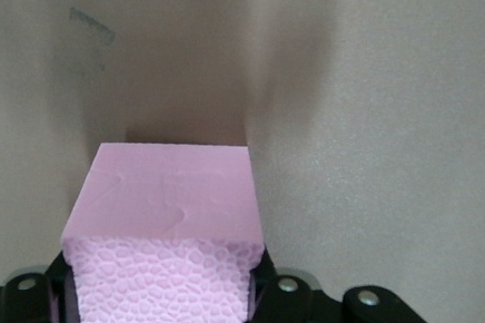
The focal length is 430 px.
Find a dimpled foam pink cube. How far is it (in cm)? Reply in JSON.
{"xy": [164, 243], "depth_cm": 12.1}
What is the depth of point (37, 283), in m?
0.12
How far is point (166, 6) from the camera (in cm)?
16.1
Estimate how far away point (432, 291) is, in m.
0.18
